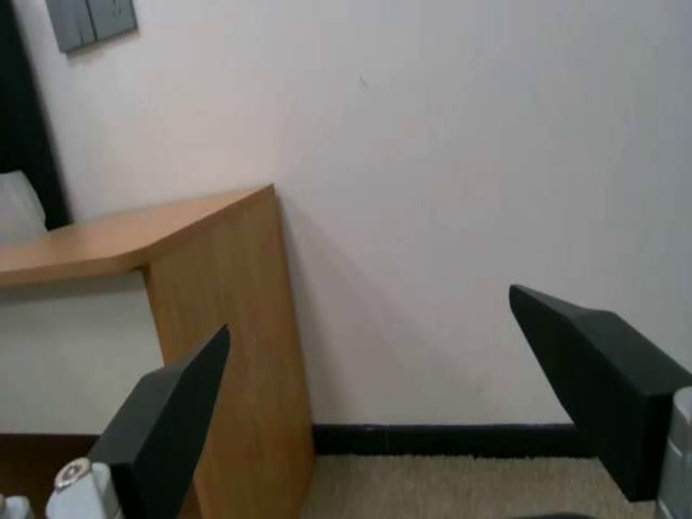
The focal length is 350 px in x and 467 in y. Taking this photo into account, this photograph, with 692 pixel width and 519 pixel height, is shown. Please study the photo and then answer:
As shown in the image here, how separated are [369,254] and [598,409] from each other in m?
0.55

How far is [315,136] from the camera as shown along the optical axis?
0.61 metres

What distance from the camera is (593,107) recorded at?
50.8cm

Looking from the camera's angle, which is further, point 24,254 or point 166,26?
point 166,26

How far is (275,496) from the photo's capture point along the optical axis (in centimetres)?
57.1

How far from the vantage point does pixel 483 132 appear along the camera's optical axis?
549 millimetres

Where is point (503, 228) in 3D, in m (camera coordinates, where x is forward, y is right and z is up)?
(0.576, 0.258, 0.042)

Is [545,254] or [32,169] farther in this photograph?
[32,169]

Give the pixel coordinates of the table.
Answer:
(130, 238)

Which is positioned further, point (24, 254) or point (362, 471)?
point (362, 471)

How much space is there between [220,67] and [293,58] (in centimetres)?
13.6

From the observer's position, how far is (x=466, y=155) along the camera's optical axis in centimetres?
56.3

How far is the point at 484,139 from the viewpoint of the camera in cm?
55.1

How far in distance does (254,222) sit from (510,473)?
1.858 ft

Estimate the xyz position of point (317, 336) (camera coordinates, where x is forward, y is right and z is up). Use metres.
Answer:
(0.697, -0.058, -0.109)

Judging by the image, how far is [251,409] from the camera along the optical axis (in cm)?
51.7

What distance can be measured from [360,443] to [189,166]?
0.54m

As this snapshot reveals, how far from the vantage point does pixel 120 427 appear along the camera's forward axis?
3.27 inches
